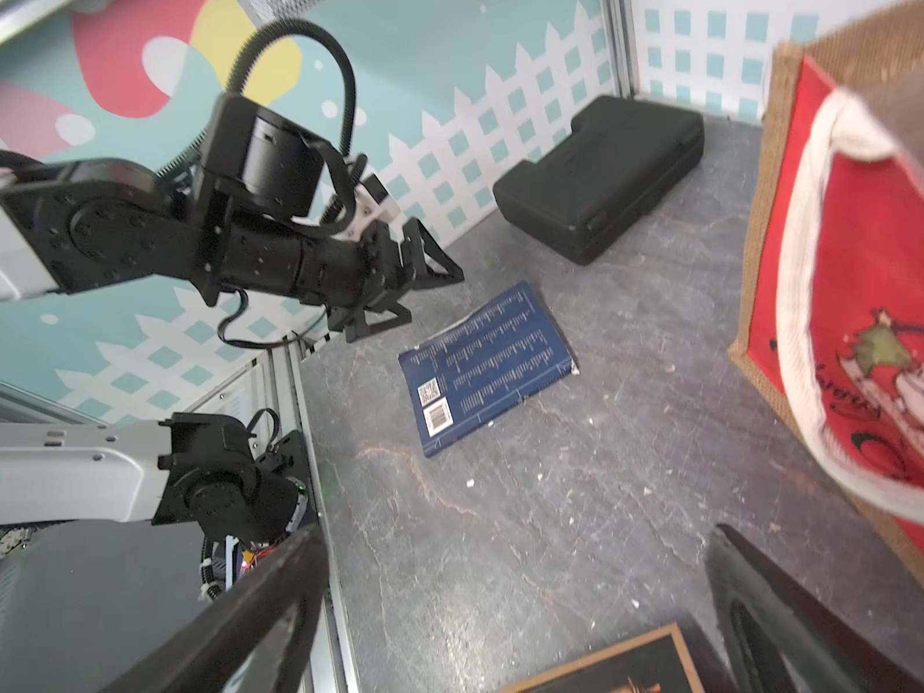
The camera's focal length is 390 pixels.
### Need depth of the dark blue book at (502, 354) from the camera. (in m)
0.45 m.

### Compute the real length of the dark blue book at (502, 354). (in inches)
7 in.

